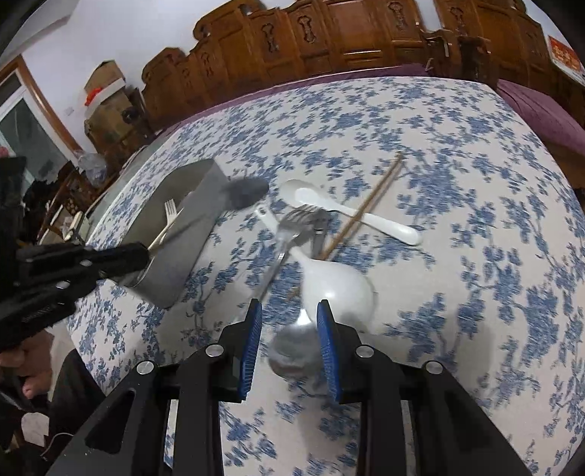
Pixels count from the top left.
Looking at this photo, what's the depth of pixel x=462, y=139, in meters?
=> 0.244 meters
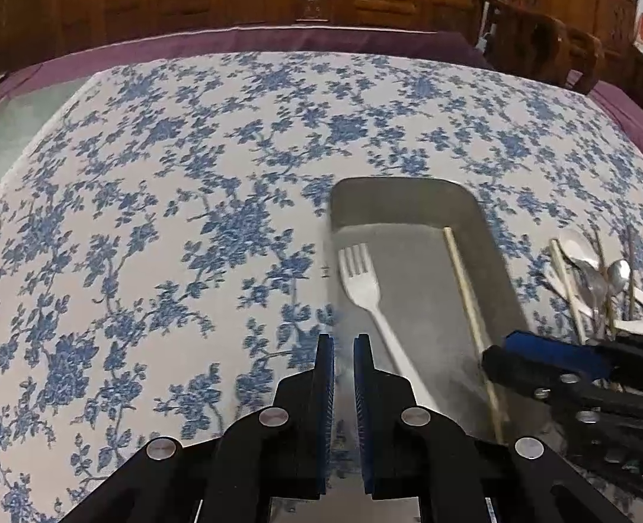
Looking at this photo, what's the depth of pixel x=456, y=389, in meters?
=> 0.232 meters
